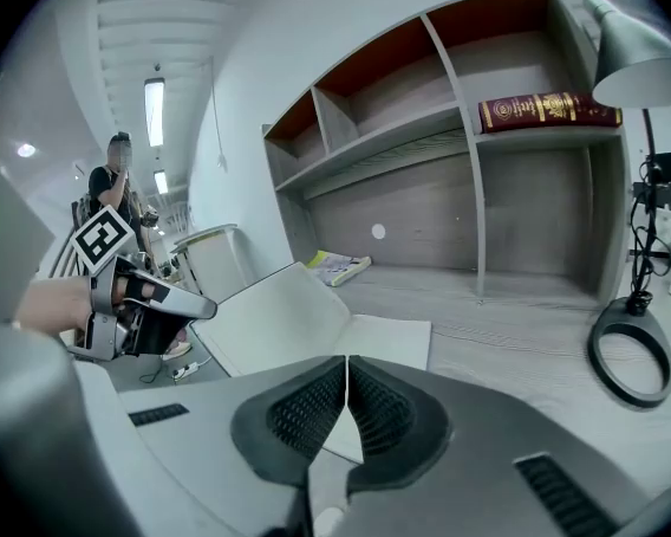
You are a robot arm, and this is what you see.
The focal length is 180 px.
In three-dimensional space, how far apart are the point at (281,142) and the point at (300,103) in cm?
About 23.7cm
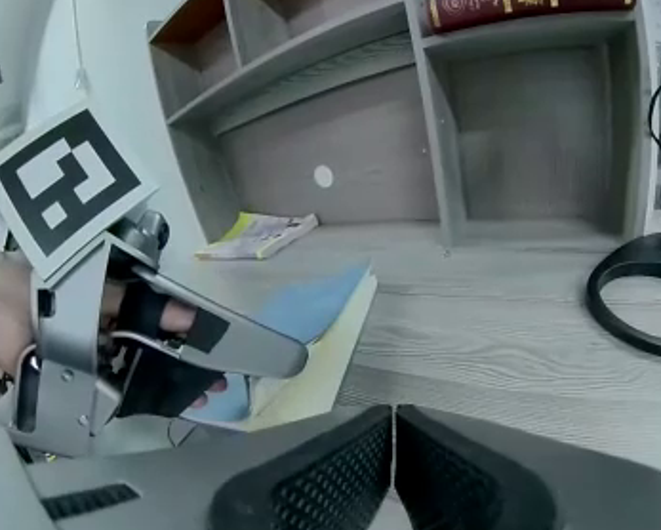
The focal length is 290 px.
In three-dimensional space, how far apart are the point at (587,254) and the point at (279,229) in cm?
About 61.6cm
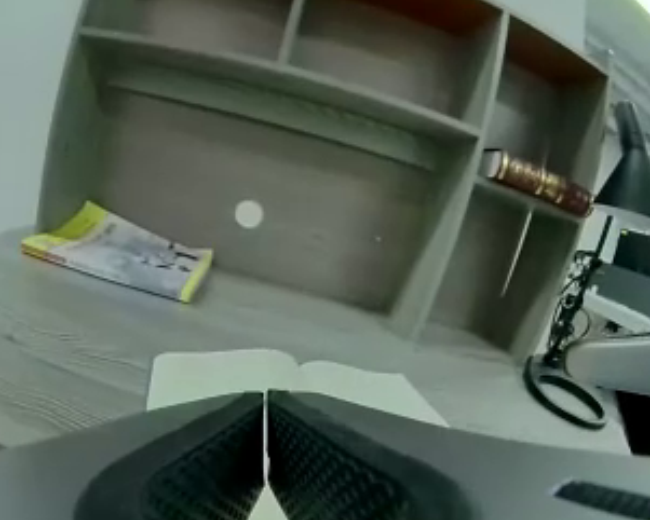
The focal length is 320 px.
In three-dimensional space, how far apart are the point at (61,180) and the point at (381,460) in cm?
About 57.4cm
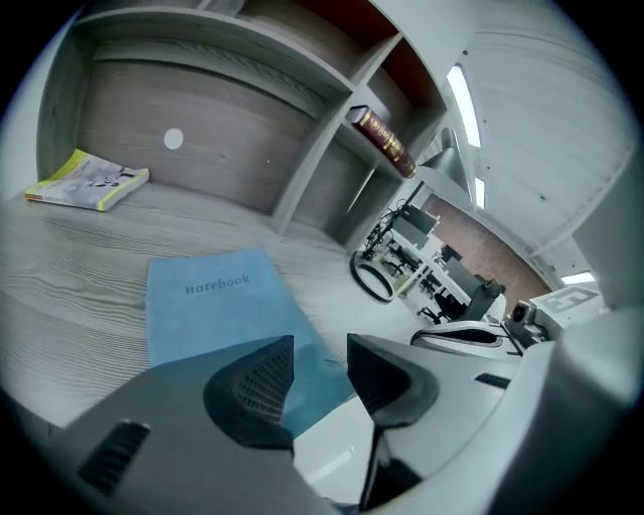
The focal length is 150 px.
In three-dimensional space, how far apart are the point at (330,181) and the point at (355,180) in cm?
About 9.3cm
